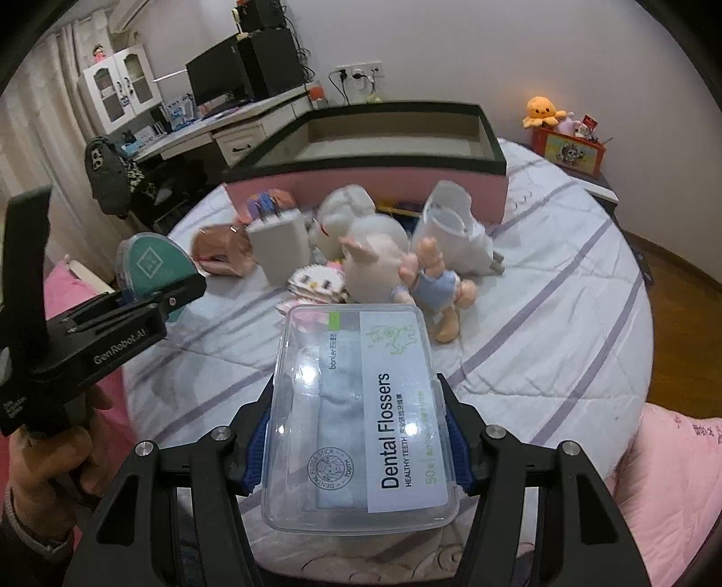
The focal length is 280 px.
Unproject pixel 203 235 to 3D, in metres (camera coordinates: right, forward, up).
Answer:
(-0.133, 0.212, 0.065)

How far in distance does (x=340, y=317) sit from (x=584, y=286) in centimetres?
18.6

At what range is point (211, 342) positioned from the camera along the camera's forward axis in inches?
7.40

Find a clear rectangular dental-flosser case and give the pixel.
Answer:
(361,416)

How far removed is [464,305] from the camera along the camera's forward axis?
0.154 m

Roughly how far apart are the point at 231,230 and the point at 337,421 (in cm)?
18.5

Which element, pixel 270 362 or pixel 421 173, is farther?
pixel 421 173

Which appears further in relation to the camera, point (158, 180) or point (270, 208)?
point (158, 180)

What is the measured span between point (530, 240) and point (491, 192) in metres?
0.052

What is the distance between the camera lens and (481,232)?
0.167 m

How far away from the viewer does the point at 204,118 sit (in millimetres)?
1273

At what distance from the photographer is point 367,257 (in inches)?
5.36

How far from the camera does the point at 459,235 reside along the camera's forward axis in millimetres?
155

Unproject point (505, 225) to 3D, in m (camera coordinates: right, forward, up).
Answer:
(0.131, 0.211, 0.074)

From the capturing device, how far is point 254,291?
21.2 cm

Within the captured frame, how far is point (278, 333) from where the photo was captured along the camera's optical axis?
0.183 m

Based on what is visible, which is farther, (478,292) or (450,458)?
(478,292)

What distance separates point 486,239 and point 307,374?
0.146 meters

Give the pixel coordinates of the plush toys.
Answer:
(361, 235)
